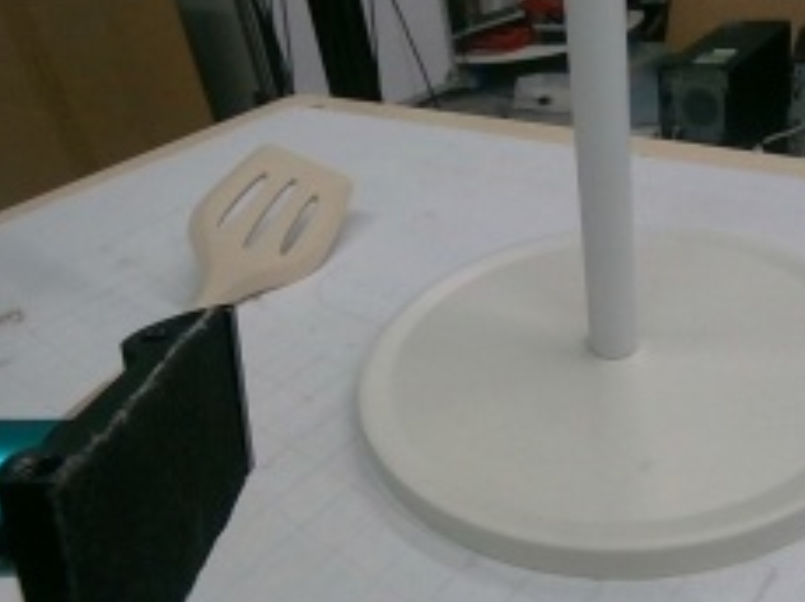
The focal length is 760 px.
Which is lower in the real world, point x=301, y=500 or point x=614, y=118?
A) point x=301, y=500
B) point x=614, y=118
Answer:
A) point x=301, y=500
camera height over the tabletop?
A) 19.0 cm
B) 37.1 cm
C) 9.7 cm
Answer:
A) 19.0 cm
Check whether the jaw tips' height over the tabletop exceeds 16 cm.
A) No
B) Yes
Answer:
A) No
